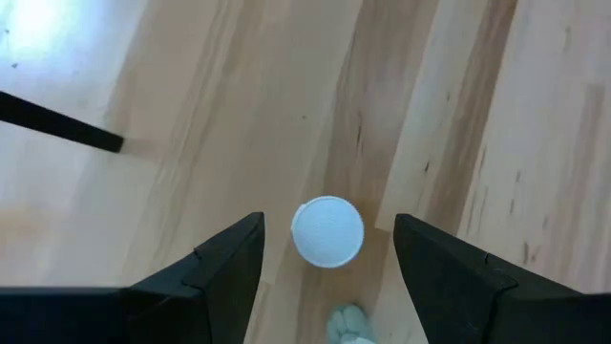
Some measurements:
Getting the fingertips onto the white-capped bottle at (326,230) requires moving 3 mm to the left, 2 mm down and 3 mm forward.
